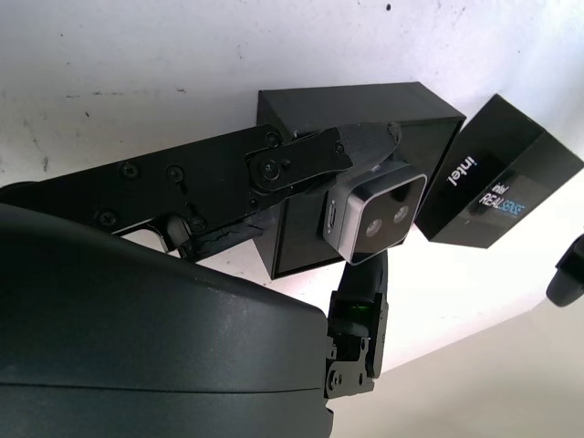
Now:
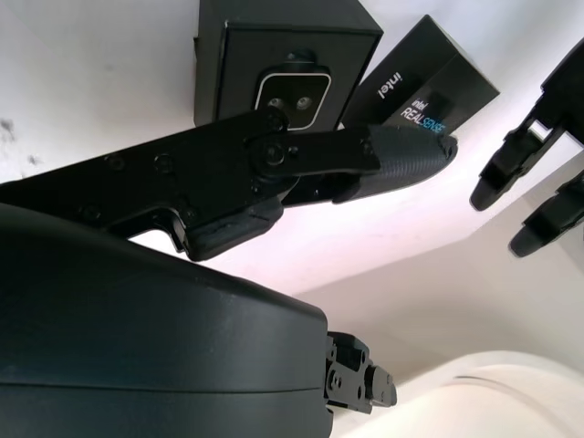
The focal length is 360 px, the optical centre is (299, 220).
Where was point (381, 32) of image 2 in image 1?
[464, 118]
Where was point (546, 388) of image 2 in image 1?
out of view
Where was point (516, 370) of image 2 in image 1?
out of view
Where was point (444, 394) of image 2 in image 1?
out of view
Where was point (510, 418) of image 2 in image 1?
out of view
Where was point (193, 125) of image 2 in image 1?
hidden
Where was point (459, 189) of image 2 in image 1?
[524, 266]
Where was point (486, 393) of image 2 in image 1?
out of view
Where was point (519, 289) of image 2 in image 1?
out of view
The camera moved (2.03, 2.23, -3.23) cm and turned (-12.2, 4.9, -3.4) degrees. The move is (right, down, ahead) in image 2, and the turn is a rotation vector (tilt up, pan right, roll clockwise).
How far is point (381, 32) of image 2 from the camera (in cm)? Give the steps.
In image 1: (464, 118)
Lens distortion: small
Corrected for the turn = (464, 118) rotated by (12.2, -4.9, 3.4) degrees = (448, 44)
Shift in x = 448 − 381 = 67 px
Pixels from centre = 448 − 299 = 149 px
Depth = (focal length × move right − pixels from centre × move ahead) ÷ shift = (360 × 2.03 − 149 × (-3.23)) ÷ 67 = (730.8 − (-481.27)) ÷ 67 = 1212.07 ÷ 67 = 18.1 cm
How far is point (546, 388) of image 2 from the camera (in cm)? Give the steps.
In image 1: out of view, so can't triangulate
Estimated depth ≈ 84.1 cm
